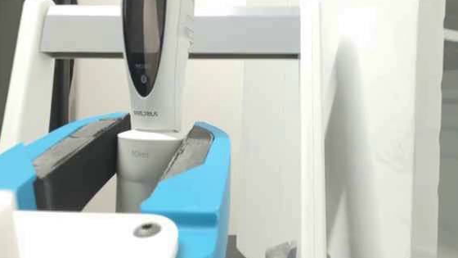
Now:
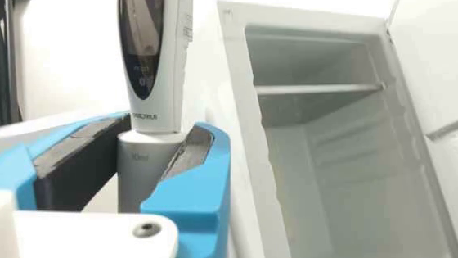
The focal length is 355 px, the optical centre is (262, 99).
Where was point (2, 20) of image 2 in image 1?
out of view
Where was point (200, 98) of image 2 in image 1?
[336, 23]
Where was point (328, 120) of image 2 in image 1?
[453, 78]
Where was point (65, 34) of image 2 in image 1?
out of view
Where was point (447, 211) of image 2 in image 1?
out of view
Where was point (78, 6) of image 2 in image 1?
out of view
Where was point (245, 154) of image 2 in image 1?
[415, 127]
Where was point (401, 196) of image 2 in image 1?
out of view
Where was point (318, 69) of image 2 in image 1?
out of view
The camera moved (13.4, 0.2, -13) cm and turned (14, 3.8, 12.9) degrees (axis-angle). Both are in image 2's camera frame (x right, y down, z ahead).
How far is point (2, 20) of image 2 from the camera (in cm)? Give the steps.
Match in image 1: out of view, so can't triangulate
Depth by eye ≈ 129.3 cm
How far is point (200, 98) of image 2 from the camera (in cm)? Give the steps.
Match in image 1: (336, 23)
Lens distortion: small
Without the rotation = (336, 23) rotated by (-14, -3.8, -12.9) degrees = (302, 99)
Shift in x = 302 − 200 = 102 px
Pixels from centre = 302 − 262 = 40 px
Depth = (focal length × move right − pixels from centre × move ahead) / shift = (355 × 13.4 − 40 × (-13)) / 102 = (4757 − (-520)) / 102 = 5277 / 102 = 51.7 cm
